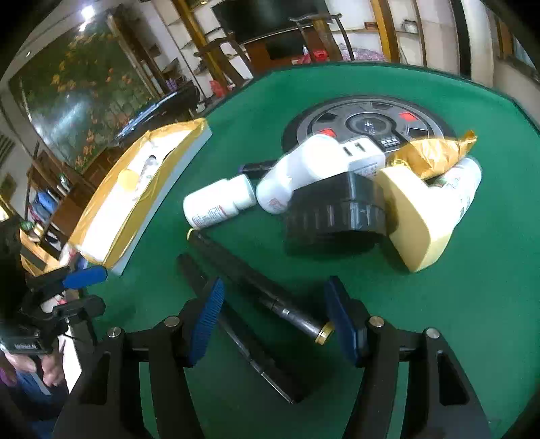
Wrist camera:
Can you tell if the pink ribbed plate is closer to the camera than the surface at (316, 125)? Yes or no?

Not in view

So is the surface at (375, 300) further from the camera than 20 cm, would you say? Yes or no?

No

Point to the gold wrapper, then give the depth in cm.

(435, 152), 9 cm

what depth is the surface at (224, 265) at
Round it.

15 cm

